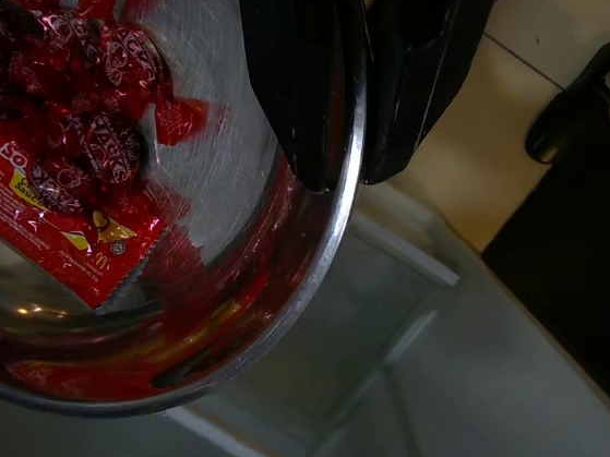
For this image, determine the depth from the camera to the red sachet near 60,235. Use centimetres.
16.5 cm
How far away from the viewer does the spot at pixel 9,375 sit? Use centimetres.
14.8 cm
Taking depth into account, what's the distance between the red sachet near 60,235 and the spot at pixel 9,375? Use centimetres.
5.0 cm
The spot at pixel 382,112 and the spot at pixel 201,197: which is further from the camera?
the spot at pixel 201,197
